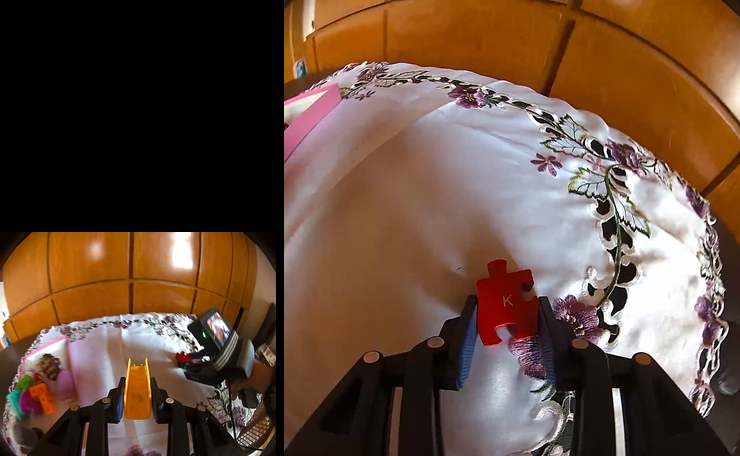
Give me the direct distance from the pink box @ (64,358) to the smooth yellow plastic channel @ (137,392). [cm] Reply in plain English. The straight-line distance between the pink box @ (64,358) and the smooth yellow plastic channel @ (137,392) is 24.2 cm.
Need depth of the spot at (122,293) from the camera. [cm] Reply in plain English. The range from the camera to the spot at (122,293) is 42.3 cm.
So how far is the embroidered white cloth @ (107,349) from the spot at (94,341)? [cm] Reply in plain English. The Euclidean distance from the embroidered white cloth @ (107,349) to the spot at (94,341) measures 5.3 cm.
